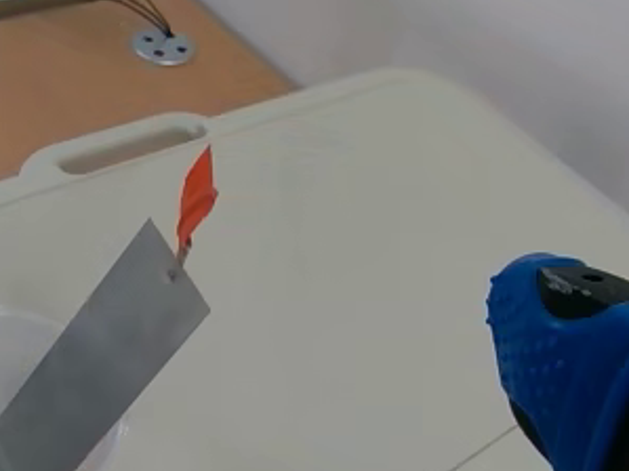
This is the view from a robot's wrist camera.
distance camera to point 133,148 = 52 cm
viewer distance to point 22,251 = 42 cm
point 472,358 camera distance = 45 cm
